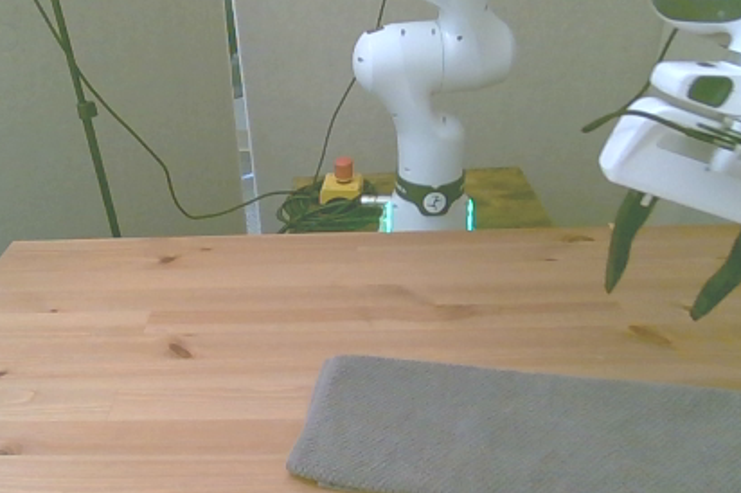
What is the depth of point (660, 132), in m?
0.578
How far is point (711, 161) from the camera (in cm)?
58.3
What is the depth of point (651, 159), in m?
0.588
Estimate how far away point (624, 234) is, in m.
0.626
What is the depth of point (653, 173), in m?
0.592
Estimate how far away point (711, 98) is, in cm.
54.8
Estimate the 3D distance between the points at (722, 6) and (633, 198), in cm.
16.1
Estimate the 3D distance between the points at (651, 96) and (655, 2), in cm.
9.1
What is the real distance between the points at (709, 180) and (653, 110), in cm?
8.2
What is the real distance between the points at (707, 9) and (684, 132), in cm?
9.6
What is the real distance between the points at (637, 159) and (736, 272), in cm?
14.6
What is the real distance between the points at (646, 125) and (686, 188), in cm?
6.9
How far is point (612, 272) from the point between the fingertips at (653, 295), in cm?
5.1
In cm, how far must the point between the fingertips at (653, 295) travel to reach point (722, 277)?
5.8
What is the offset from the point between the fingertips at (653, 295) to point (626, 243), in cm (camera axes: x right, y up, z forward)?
-3.8, 4.7, -2.9
